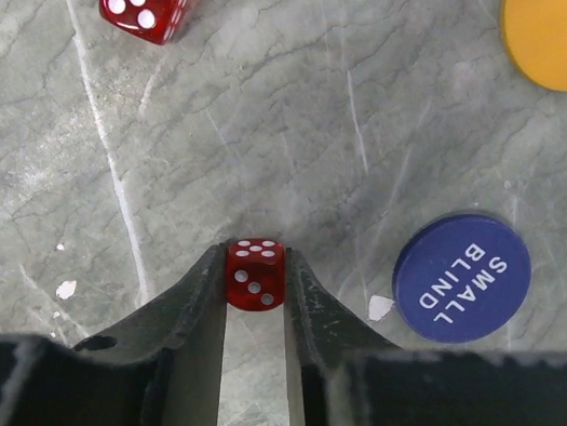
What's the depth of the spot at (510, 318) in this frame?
About 17.0 centimeters from the camera.

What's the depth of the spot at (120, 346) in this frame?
About 7.3 centimeters from the camera.

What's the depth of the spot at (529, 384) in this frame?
About 3.3 centimeters from the camera.

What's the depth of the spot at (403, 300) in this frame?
About 16.1 centimeters from the camera.

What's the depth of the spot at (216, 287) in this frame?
About 10.5 centimeters from the camera.

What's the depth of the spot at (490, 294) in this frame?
About 16.2 centimeters from the camera.

